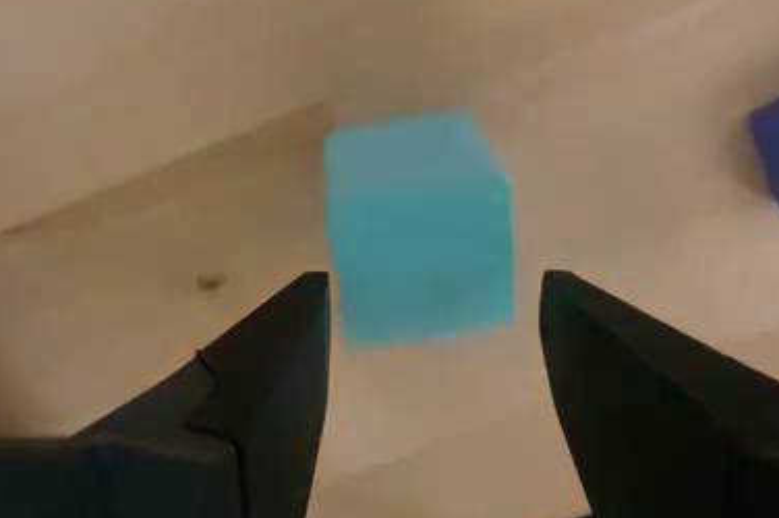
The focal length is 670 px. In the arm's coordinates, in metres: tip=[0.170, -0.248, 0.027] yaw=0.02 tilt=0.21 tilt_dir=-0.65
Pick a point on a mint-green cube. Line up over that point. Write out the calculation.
Mint-green cube: pixel (415, 228)
Where the gripper would land: (408, 262)
Gap right in the picture: about 0.001 m
Gap up in the picture: about 0.006 m
Picture right, in the arm's axes = (cos(yaw), sin(yaw)) = (cos(0.02), sin(0.02)) = (1.000, 0.020)
Picture up, in the arm's axes = (-sin(yaw), cos(yaw)) = (-0.020, 1.000)
Move = gap right * picture right + gap up * picture up = 0.001 * (1.000, 0.020) + 0.006 * (-0.020, 1.000) = (0.001, 0.006) m
New position = tip + move = (0.170, -0.248) + (0.001, 0.006) = (0.171, -0.242) m
Distance to move = sqrt(0.001^2 + 0.006^2) = 0.006 m
Already lined up (within 0.02 m)? 0.006 < 0.02, so yes
